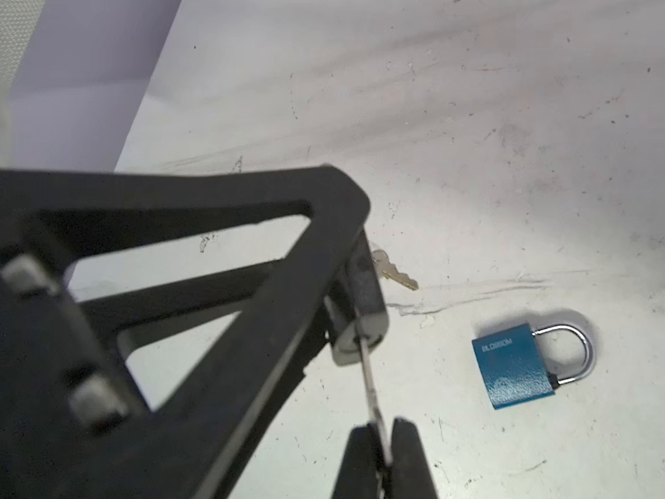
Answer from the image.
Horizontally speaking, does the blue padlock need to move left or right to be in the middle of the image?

Left

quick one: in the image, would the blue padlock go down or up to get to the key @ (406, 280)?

Up

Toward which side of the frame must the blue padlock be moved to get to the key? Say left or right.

Left

